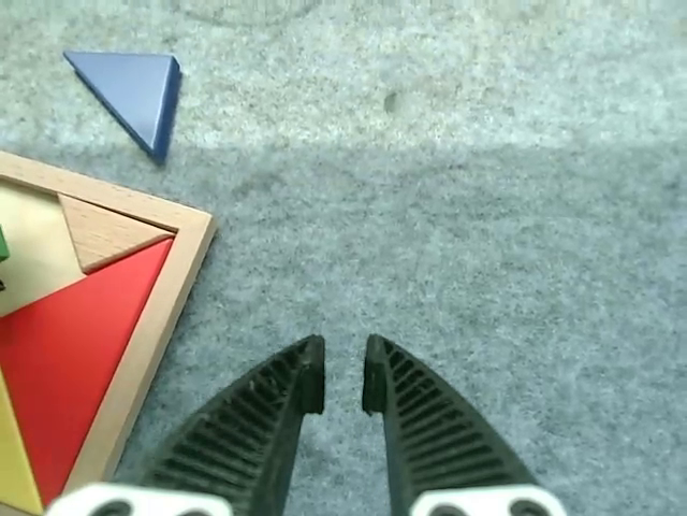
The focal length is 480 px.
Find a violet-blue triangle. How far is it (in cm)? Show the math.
Pixel: (130, 87)
Endpoints: (109, 111), (173, 55)
Size in pixels = sqrt((173 - 109)^2 + (111 - 55)^2) = 85 px
Real size ≈ 3.5 cm
Depth = focal length * real size / size in pixels = 480 * 3.5 / 85 = 19.8 cm
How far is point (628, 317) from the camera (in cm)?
17.7
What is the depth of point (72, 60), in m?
0.201
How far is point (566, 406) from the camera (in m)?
0.167
